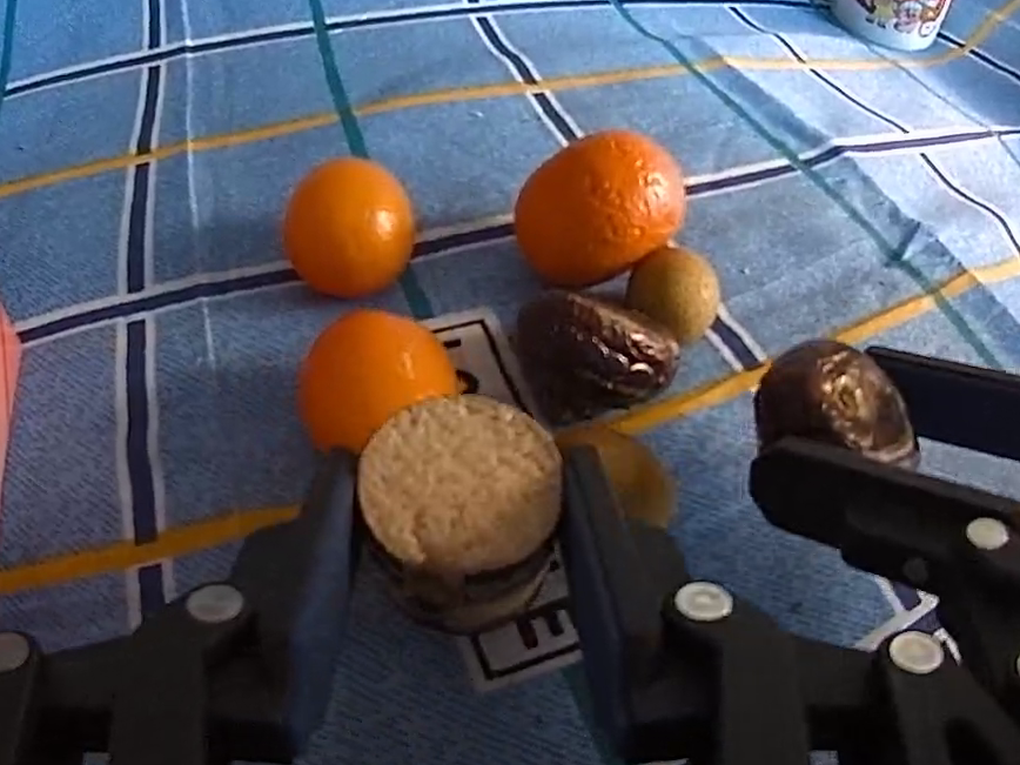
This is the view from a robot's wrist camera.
Operator: how far away is the round dark brown fruit at (586, 354) from the camera in this shot
(1) 8.2 cm
(2) 14.7 cm
Robot: 2
Operator: How wide is the round dark brown fruit at (586, 354) where the fingers would close on it?
(1) 3.1 cm
(2) 4.5 cm
Robot: 1
Operator: Camera-to-dark wrinkled fruit at (821, 391) range?
(1) 12.2 cm
(2) 3.0 cm
(3) 6.1 cm
Robot: 1
Operator: Using depth, how far is the round dark brown fruit at (586, 354) from the dark wrinkled fruit at (821, 391)?
(1) 17.9 cm
(2) 4.9 cm
(3) 11.6 cm
(4) 7.5 cm
Robot: 2
